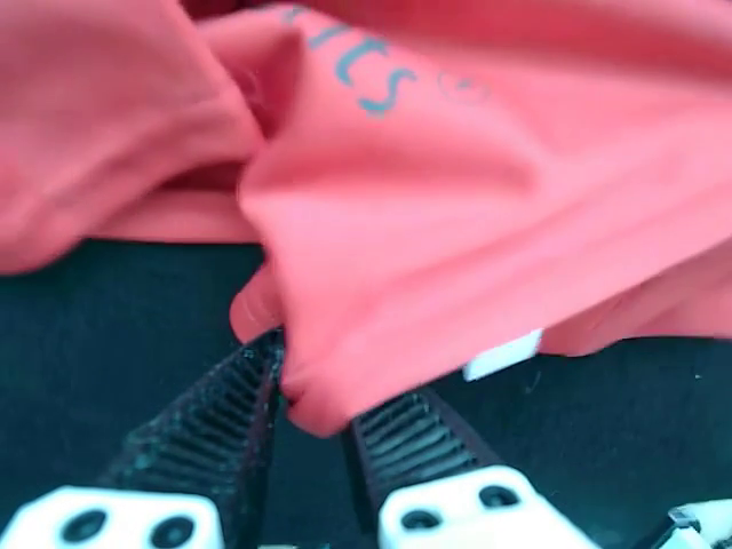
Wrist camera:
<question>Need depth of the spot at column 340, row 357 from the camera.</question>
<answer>10.8 cm</answer>
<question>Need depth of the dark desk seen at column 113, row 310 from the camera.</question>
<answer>16.9 cm</answer>
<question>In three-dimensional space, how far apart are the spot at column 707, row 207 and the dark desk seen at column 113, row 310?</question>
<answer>17.4 cm</answer>
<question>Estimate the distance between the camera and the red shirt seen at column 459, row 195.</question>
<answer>13.0 cm</answer>
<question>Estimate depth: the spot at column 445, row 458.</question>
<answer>8.6 cm</answer>
